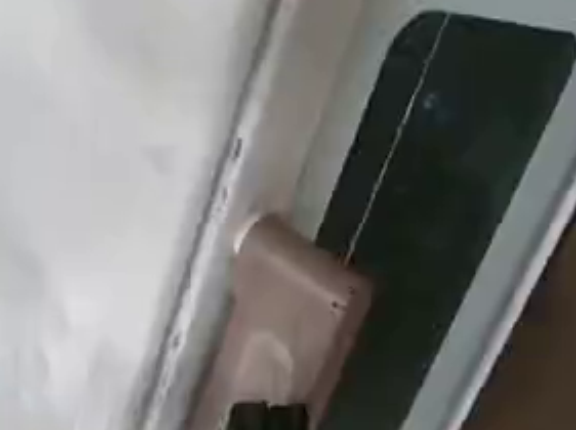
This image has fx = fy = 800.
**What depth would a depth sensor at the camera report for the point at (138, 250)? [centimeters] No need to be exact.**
16 centimetres.

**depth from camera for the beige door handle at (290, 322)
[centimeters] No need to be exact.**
15 centimetres.

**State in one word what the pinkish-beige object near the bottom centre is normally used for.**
Opening

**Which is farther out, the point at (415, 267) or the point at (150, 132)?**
The point at (415, 267).

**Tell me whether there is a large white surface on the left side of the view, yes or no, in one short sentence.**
Yes, a large white surface fills the left side.

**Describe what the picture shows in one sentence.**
A tilted, blurry close-up shows a pinkish-beige handle in front of a dark, round-cornered panel with a pale frame, beside a large white surface.

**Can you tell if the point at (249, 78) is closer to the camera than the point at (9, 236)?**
Yes.

